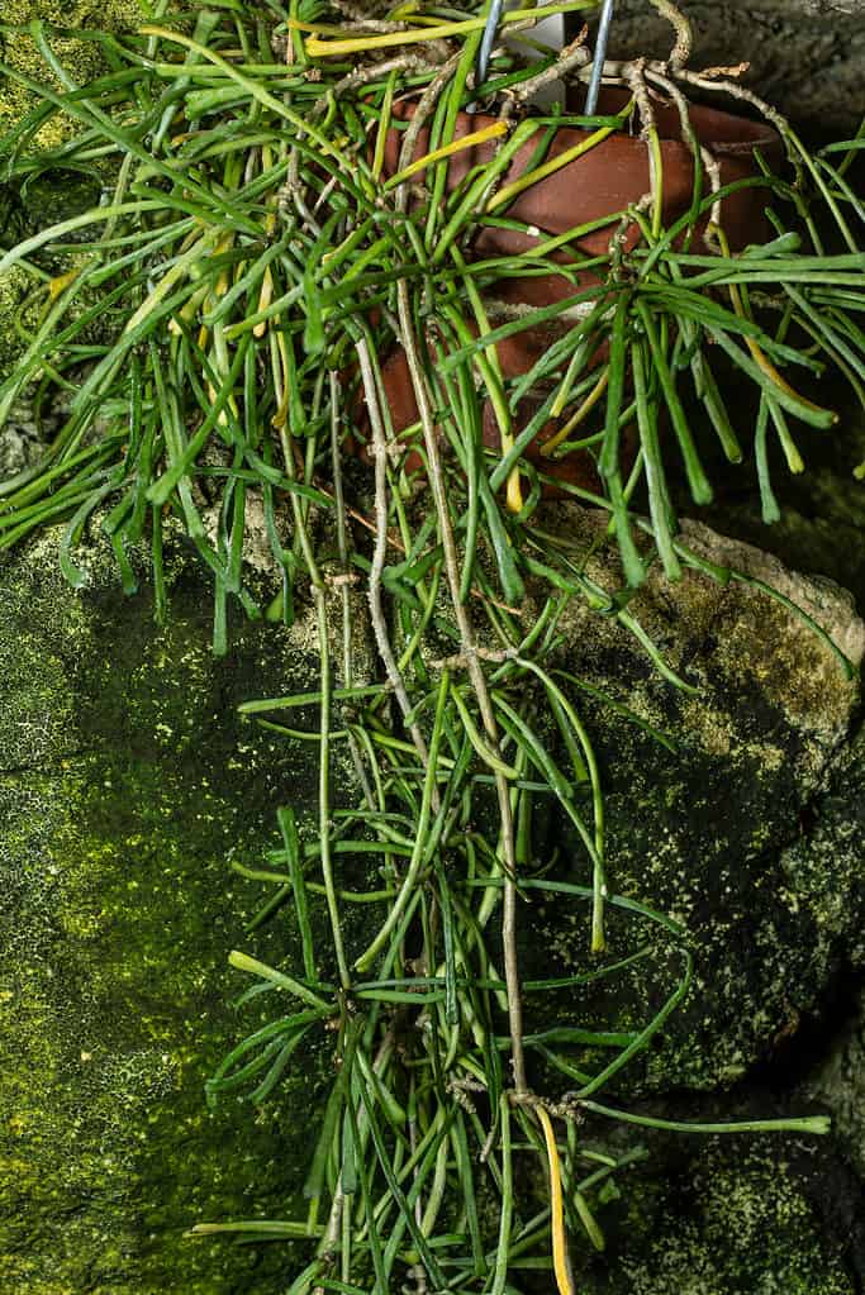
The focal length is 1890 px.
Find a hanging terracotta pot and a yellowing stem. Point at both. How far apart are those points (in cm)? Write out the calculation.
Hanging terracotta pot: at (575, 209), depth ≈ 69.1 cm
Yellowing stem: at (450, 152), depth ≈ 67.3 cm
Gap in the image plane ≈ 4.9 cm
Depth gap = 69.1 − 67.3 = 1.8 cm
Total distance = √(gap in the image plane² + depth gap²) = √(4.9² + 1.8²) = 5.2 cm
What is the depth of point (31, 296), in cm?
77.2
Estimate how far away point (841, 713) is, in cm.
83.6
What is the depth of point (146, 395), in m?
0.729
